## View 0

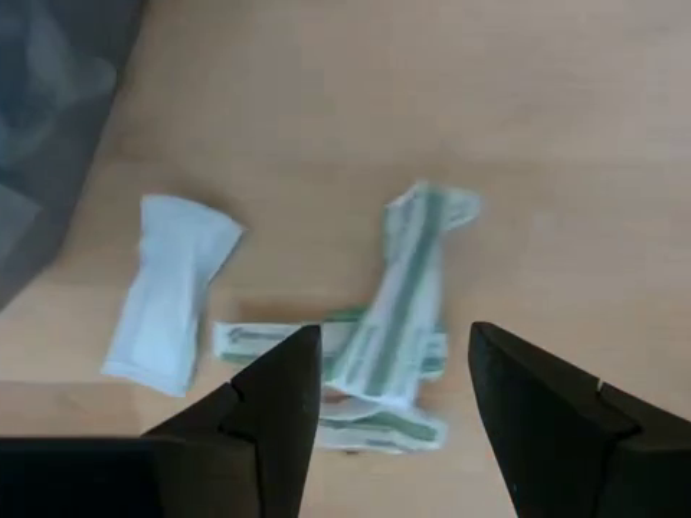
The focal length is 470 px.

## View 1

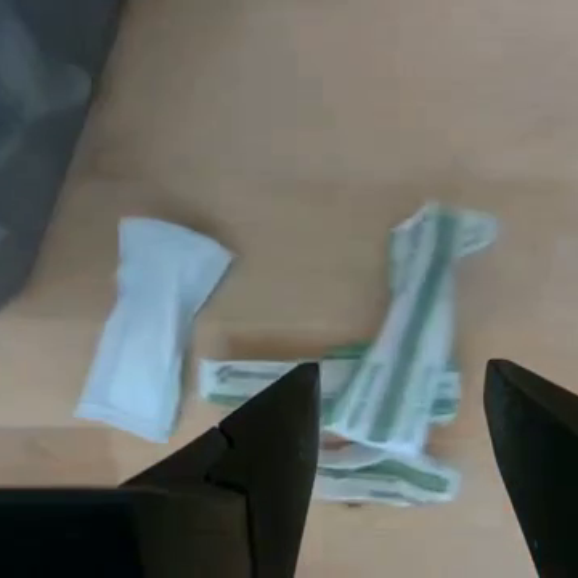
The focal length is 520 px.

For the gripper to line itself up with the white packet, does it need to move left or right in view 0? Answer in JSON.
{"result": "left"}
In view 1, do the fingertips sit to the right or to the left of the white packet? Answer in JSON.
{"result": "right"}
